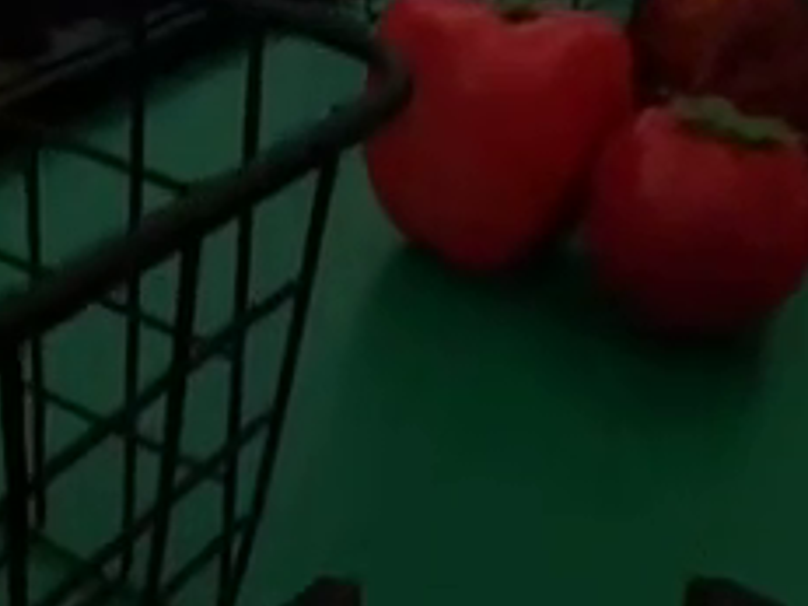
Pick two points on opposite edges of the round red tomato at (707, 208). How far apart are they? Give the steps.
Actual size ≈ 6.0 cm
Edges: (656, 327), (747, 119)
Apparent size = √((747 − 656)² + (327 − 119)²) = 227 px
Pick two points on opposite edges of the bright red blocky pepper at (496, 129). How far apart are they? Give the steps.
Actual size ≈ 7.3 cm
Edges: (473, 266), (516, 11)
Apparent size = √((516 − 473)² + (266 − 11)²) = 259 px
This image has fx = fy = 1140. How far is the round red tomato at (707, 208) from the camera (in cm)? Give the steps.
Depth = focal length × actual size ÷ apparent size = 1140 × 6.0 ÷ 227 = 30.1 cm
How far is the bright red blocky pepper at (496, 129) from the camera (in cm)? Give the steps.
Depth = focal length × actual size ÷ apparent size = 1140 × 7.3 ÷ 259 = 32.1 cm
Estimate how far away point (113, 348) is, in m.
0.311
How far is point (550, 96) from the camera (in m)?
0.312
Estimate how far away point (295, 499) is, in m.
0.268
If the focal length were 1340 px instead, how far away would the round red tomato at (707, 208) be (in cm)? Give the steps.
Depth = focal length × actual size ÷ apparent size = 1340 × 6.0 ÷ 227 = 35.4 cm
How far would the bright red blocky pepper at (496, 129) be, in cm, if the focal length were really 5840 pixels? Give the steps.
Depth = focal length × actual size ÷ apparent size = 5840 × 7.3 ÷ 259 = 164.6 cm
